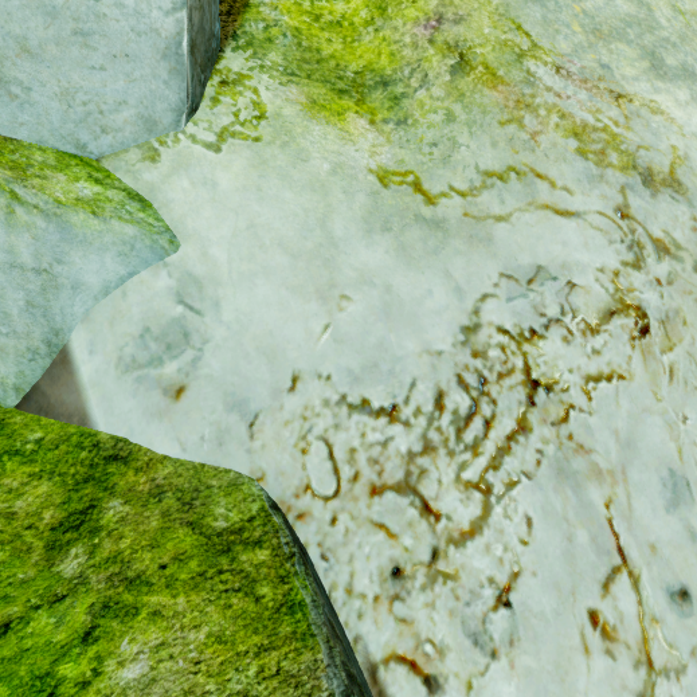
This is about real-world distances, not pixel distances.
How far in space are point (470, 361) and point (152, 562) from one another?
148cm

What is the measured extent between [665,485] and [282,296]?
6.51 ft

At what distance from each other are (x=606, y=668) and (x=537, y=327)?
145 centimetres

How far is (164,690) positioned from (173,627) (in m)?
0.15

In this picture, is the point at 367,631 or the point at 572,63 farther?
the point at 572,63

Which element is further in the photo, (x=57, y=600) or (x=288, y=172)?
(x=288, y=172)

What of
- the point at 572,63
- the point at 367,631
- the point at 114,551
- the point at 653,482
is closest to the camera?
the point at 114,551

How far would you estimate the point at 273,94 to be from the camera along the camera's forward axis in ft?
7.24

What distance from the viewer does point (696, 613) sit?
1.85 m

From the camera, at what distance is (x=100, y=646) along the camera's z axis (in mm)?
1271

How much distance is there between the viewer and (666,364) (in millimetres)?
2070

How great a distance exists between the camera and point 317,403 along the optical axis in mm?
1873

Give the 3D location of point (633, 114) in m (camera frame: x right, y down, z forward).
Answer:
(1.67, -1.37, 2.44)

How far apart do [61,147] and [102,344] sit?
87cm

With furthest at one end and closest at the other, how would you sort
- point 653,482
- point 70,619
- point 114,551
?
1. point 653,482
2. point 114,551
3. point 70,619

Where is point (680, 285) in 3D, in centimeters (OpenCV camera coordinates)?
(174, -33, 218)

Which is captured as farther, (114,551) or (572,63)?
(572,63)

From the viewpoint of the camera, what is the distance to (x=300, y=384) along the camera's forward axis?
189cm

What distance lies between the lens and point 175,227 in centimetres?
194

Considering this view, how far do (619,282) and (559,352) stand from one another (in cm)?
53

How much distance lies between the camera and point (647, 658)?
69.7 inches

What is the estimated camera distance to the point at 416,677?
166 cm

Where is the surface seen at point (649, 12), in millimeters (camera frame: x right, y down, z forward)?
(2033, -2267, 2789)
